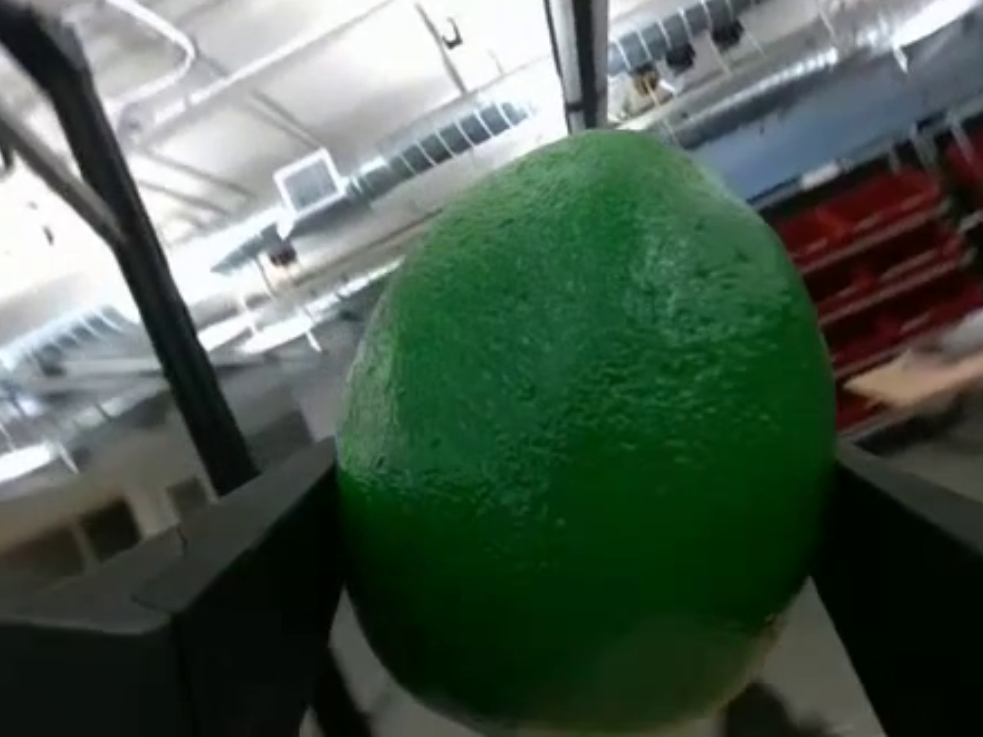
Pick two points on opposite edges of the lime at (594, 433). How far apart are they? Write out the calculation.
True span ≈ 6.1 cm
Edges: (338, 433), (834, 433)
Apparent span = 834 - 338 = 496 px
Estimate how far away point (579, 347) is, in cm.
7.8
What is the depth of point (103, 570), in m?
0.065
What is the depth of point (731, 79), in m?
4.721
